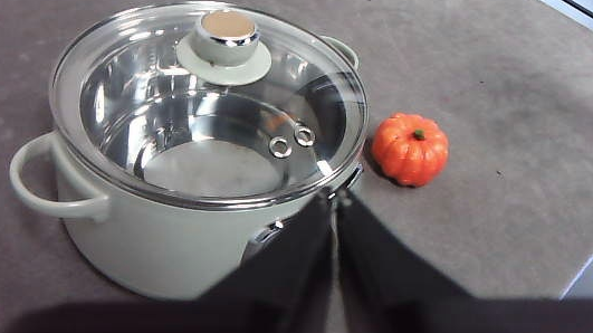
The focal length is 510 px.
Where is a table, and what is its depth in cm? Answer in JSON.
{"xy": [493, 89], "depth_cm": 72.9}
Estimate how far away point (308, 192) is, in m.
0.347
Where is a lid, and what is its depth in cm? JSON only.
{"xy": [210, 106], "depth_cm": 49.7}
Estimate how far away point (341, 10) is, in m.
0.815
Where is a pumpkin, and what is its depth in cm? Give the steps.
Position in the image: (411, 149)
Opposite edges: (376, 132), (443, 166)
Apparent size = √((443 - 376)² + (166 - 132)²) = 75 px
Real size ≈ 8.0 cm
Depth = focal length · real size / apparent size = 510 · 8.0 / 75 = 54.4 cm
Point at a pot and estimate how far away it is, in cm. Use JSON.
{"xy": [170, 246], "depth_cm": 33.9}
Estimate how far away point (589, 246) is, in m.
0.538
